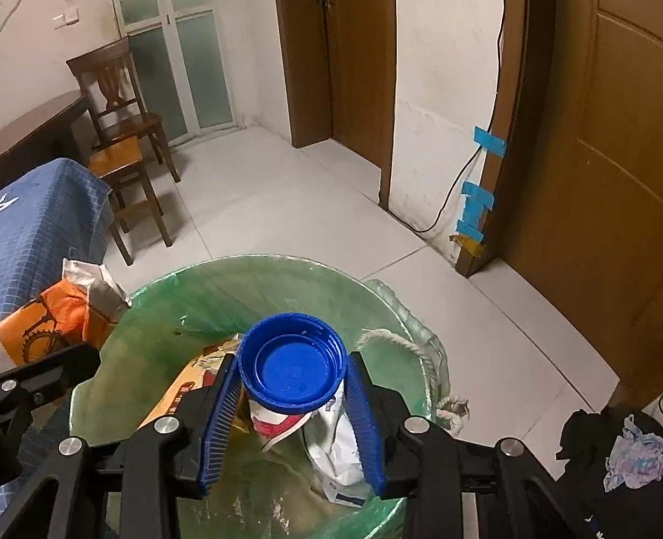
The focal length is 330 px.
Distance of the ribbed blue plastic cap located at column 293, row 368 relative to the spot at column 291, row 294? approx. 146 millimetres
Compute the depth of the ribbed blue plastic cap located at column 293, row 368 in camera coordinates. approx. 121 millimetres
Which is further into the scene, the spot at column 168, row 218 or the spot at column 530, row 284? the spot at column 168, row 218
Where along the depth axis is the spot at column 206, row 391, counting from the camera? approx. 89 millimetres
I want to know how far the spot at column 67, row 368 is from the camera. approx. 107 millimetres
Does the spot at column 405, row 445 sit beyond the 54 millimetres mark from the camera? yes
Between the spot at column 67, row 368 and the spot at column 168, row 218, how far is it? approx. 1577 millimetres
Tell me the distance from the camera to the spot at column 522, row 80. approx. 678 millimetres
